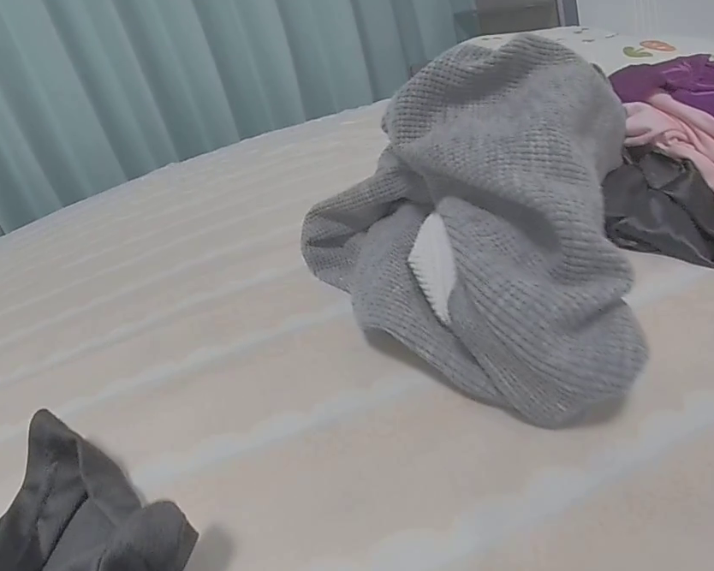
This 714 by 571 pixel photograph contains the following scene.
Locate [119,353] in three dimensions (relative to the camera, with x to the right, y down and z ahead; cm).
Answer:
(-15.4, 4.0, 26.2)

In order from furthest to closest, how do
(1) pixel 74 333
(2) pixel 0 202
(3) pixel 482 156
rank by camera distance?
1. (2) pixel 0 202
2. (1) pixel 74 333
3. (3) pixel 482 156

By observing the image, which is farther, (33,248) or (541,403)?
(33,248)

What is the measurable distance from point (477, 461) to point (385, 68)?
4.801 feet

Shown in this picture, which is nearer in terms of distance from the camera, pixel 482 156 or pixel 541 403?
pixel 541 403

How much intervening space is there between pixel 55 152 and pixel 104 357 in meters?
1.202

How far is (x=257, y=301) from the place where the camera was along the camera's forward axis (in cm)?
28.9

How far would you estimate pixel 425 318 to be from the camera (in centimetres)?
20.0

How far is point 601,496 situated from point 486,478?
41 millimetres

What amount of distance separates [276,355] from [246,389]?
0.094 ft

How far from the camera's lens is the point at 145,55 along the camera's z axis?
1.131 m

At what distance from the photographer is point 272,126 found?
133.1 cm

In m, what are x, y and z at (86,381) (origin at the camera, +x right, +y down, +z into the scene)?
(-0.167, 0.055, 0.238)

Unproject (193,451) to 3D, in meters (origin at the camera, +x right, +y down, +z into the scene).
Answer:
(-0.069, 0.071, 0.175)

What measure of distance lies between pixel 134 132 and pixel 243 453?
128.8 cm

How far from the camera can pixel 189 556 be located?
0.417 feet

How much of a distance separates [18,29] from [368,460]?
145.8cm

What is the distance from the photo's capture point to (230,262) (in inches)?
14.11

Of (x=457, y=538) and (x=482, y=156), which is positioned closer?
(x=457, y=538)

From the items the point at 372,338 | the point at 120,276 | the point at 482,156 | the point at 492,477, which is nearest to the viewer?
the point at 492,477

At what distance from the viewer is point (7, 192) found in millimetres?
1107

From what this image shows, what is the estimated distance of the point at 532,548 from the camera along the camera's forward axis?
12.6 centimetres

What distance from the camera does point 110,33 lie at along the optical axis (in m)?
1.074
